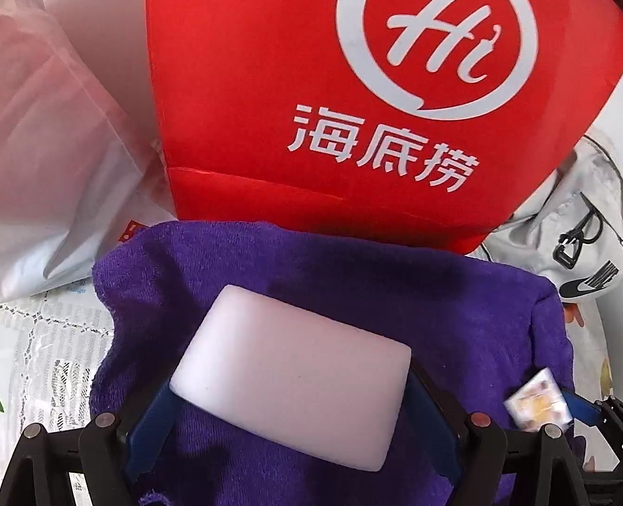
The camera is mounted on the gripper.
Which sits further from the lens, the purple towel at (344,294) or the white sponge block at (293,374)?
the purple towel
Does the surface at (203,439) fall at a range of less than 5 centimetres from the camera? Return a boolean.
false
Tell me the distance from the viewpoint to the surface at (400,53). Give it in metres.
approximately 0.085 metres
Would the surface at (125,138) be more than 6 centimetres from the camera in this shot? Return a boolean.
true
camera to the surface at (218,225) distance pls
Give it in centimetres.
approximately 14.3 centimetres
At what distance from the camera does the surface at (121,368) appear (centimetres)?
approximately 9.1 centimetres
